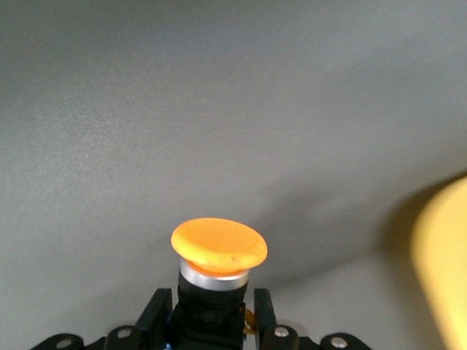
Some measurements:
Q1. nearer the camera? the orange cap at (221, 246) or the yellow tray at (450, 245)
A1. orange cap

Q2. How wide must the gripper open to fit around the orange cap at (221, 246) (cm)? Number only.
A2. 3.9

Q3. What's the length of the vector from the yellow tray at (450, 245) to the orange cap at (221, 246) (cm)? Number only.
A3. 16.1

